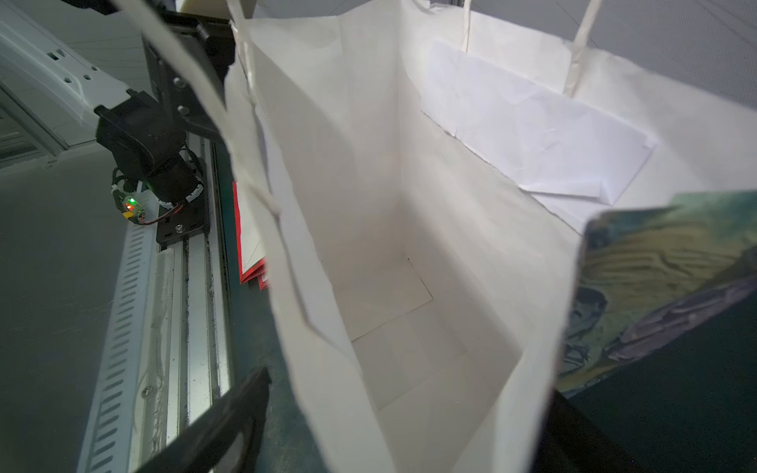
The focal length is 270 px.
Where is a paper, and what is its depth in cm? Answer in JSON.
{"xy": [571, 155], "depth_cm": 12.2}
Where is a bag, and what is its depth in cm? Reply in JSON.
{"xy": [427, 289], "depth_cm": 32.9}
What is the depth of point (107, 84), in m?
0.334
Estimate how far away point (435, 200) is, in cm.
23.8
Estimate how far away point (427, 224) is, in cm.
26.7
